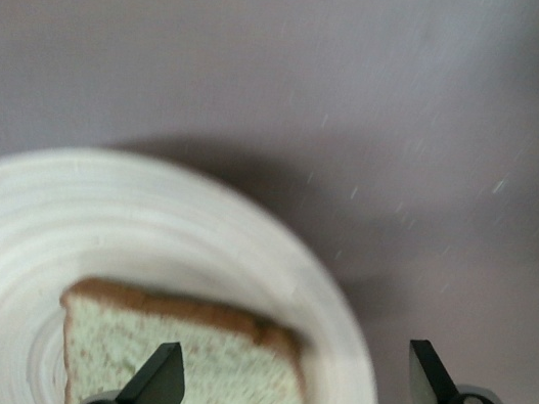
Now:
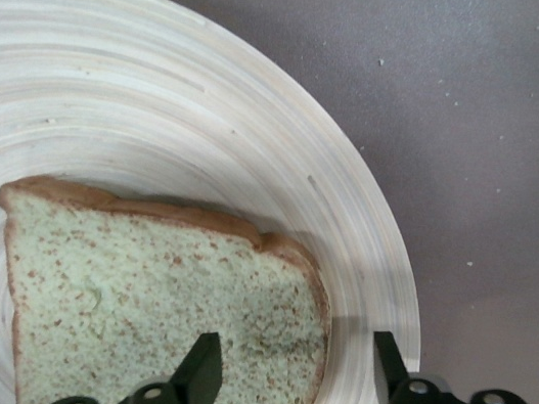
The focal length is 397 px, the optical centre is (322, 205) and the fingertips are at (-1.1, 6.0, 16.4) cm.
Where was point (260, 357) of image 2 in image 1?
out of view
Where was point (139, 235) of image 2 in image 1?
[167, 330]
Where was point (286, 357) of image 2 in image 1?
out of view
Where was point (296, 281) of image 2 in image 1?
[283, 367]
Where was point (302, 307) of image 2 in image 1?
[287, 386]
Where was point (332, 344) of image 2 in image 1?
out of view
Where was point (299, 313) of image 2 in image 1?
[285, 390]
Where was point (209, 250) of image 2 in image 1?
[219, 342]
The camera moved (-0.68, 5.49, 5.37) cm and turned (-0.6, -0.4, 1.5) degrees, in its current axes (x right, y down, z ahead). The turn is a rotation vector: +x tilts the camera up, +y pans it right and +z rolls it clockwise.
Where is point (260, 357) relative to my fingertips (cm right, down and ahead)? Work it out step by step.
Match in image 1: out of view, so can't triangulate
Depth: about 16.7 cm
Right of the camera = (x - centre x) * depth / focal length = (260 - 322) * 16.7 / 397 = -2.6 cm
Down from the camera = (y - centre y) * depth / focal length = (357 - 205) * 16.7 / 397 = 6.4 cm
Offset = (right, down, depth) - fingertips = (-2.6, 6.4, 16.7) - (-1.1, 6.0, 16.4) = (-1.5, 0.4, 0.3) cm
Would closing now pinch that exact spot? yes
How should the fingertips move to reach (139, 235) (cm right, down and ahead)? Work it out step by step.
Match in image 1: (167, 330)
Lens distortion: small
Without the rotation = (167, 330) rotated by (0.6, 0.4, -1.5) degrees = (174, 329)
Disparity in y = 329 - 235 = 94 px
Pixels from centre = 329 - 205 = 124 px
Depth = (focal length * move down - pixels from centre * move ahead) / disparity = (397 * 5.49 - 124 * 5.37) / 94 = (2179.53 - 665.88) / 94 = 1513.65 / 94 = 16.1 cm
Right of the camera = (x - centre x) * depth / focal length = (139 - 322) * 16.1 / 397 = -7.4 cm
Down from the camera = (y - centre y) * depth / focal length = (235 - 205) * 16.1 / 397 = 1.2 cm
Offset = (right, down, depth) - fingertips = (-7.4, 1.2, 16.1) - (-1.1, 6.0, 16.4) = (-6.3, -4.8, -0.3) cm
Would closing now pinch that exact spot? no
